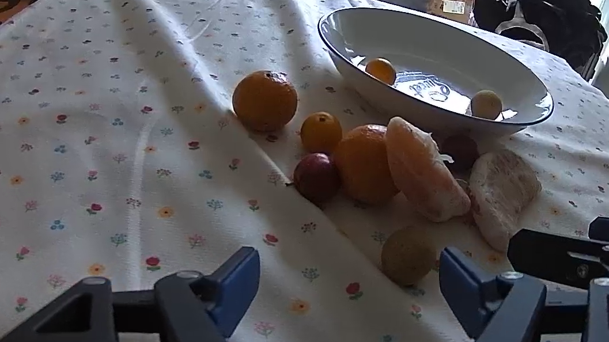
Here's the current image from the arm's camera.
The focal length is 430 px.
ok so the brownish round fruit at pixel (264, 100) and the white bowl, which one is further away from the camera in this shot The white bowl
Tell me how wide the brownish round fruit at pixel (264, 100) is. 1.5 inches
